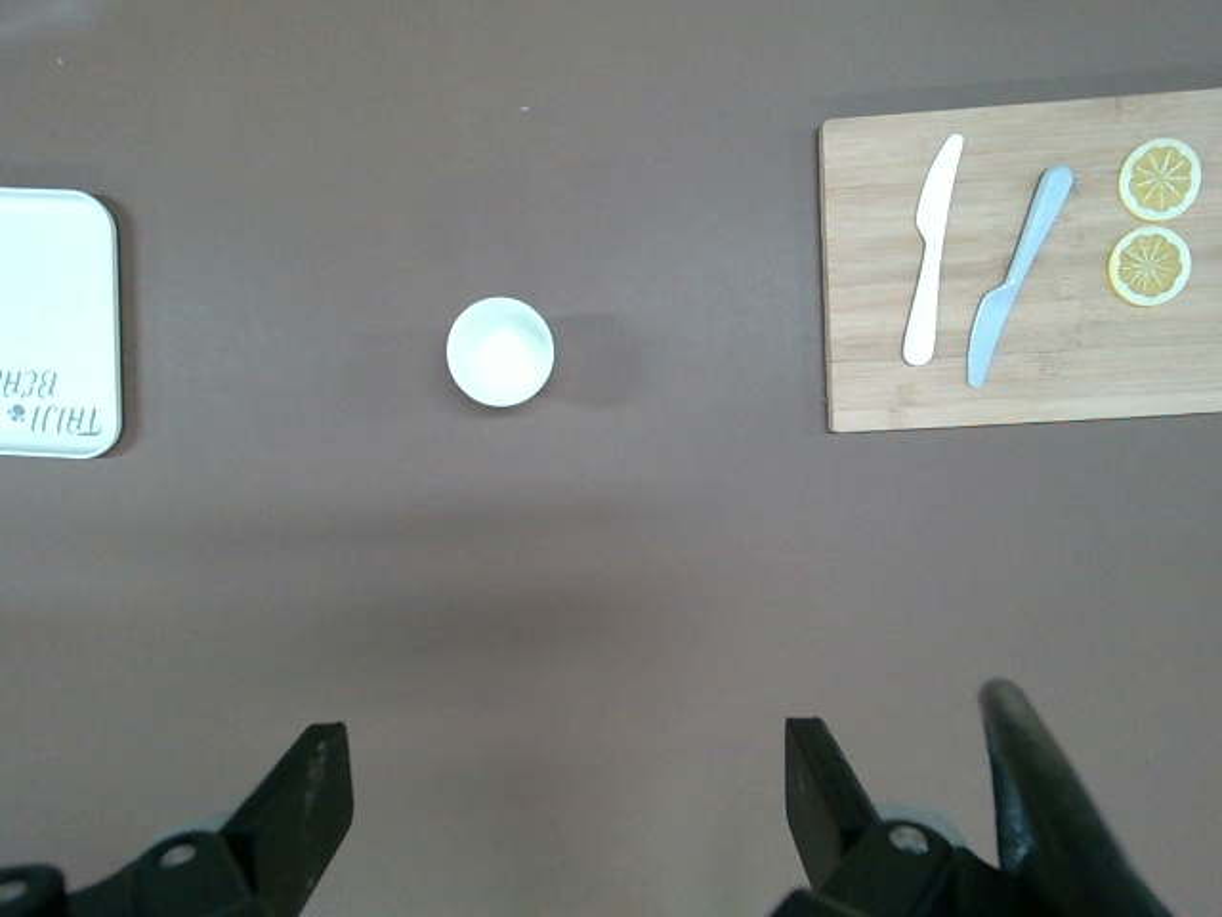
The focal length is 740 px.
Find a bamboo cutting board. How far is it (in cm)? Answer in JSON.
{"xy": [1083, 354], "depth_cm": 56.3}
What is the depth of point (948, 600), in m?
0.596
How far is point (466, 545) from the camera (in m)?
0.617
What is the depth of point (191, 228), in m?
0.606
